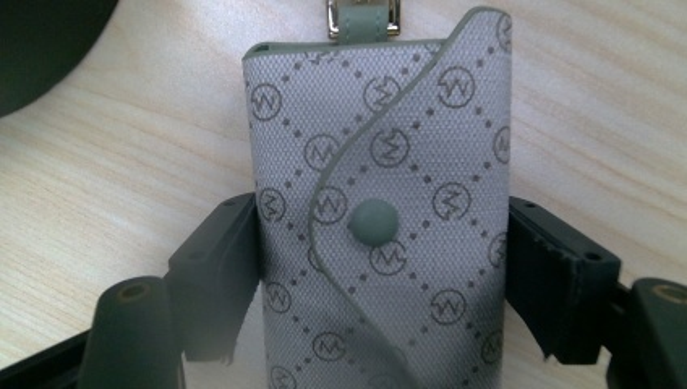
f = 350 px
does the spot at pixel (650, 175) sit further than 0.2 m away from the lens No
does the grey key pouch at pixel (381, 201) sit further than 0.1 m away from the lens No
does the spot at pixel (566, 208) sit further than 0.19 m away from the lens No
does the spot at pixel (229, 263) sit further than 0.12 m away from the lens No
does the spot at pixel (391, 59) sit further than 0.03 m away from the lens Yes
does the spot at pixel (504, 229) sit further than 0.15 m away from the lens No
